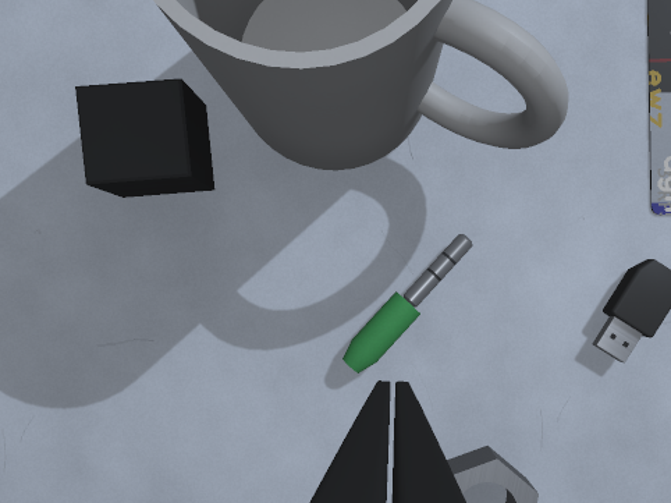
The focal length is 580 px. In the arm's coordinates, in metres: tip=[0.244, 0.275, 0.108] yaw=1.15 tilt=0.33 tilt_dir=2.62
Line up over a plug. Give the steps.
Plug: at (401, 310)
Going straight down, the gripper lands at: (386, 365)
Offset right in the image ≈ 0.004 m
Offset up in the image ≈ 0.020 m
Image right, in the arm's axes = (cos(yaw), sin(yaw)) = (cos(1.15), sin(1.15)) = (0.408, 0.913)
Image up, in the arm's axes = (-sin(yaw), cos(yaw)) = (-0.913, 0.408)
Move = offset right × image right + offset up × image up = 0.004 × (0.408, 0.913) + 0.020 × (-0.913, 0.408) = (-0.017, 0.012) m
Goal = tip + move = (0.244, 0.275) + (-0.017, 0.012) = (0.227, 0.287) m
Distance to move = √((-0.017)² + 0.012²) = 0.021 m
Lined up before the move (within 0.02 m)? 0.021 ≥ 0.02, so no
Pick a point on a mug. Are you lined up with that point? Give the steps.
Mug: at (336, 9)
Going straight down, the gripper lands at: (386, 365)
Offset right in the image ≈ -0.020 m
Offset up in the image ≈ 0.121 m
Image right, in the arm's axes = (cos(yaw), sin(yaw)) = (cos(1.15), sin(1.15)) = (0.408, 0.913)
Image up, in the arm's axes = (-sin(yaw), cos(yaw)) = (-0.913, 0.408)
Move = offset right × image right + offset up × image up = -0.020 × (0.408, 0.913) + 0.121 × (-0.913, 0.408) = (-0.119, 0.031) m
Goal = tip + move = (0.244, 0.275) + (-0.119, 0.031) = (0.125, 0.306) m
Distance to move = √((-0.119)² + 0.031²) = 0.123 m
Lined up (within 0.02 m)? 0.123 ≥ 0.02, so no
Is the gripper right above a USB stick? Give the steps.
USB stick: at (636, 307)
Going straight down, the gripper lands at: (386, 365)
Offset right in the image ≈ 0.085 m
Offset up in the image ≈ 0.024 m
Image right, in the arm's axes = (cos(yaw), sin(yaw)) = (cos(1.15), sin(1.15)) = (0.408, 0.913)
Image up, in the arm's axes = (-sin(yaw), cos(yaw)) = (-0.913, 0.408)
Move = offset right × image right + offset up × image up = 0.085 × (0.408, 0.913) + 0.024 × (-0.913, 0.408) = (0.013, 0.087) m
Goal = tip + move = (0.244, 0.275) + (0.013, 0.087) = (0.257, 0.362) m
Distance to move = √(0.013² + 0.087²) = 0.088 m
Lined up (within 0.02 m)? 0.088 ≥ 0.02, so no
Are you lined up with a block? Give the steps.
Block: at (145, 138)
Going straight down, the gripper lands at: (386, 365)
Offset right in the image ≈ -0.075 m
Offset up in the image ≈ 0.069 m
Image right, in the arm's axes = (cos(yaw), sin(yaw)) = (cos(1.15), sin(1.15)) = (0.408, 0.913)
Image up, in the arm's axes = (-sin(yaw), cos(yaw)) = (-0.913, 0.408)
Move = offset right × image right + offset up × image up = -0.075 × (0.408, 0.913) + 0.069 × (-0.913, 0.408) = (-0.094, -0.040) m
Goal = tip + move = (0.244, 0.275) + (-0.094, -0.040) = (0.150, 0.235) m
Distance to move = √((-0.094)² + (-0.040)²) = 0.102 m
Lined up (within 0.02 m)? 0.102 ≥ 0.02, so no
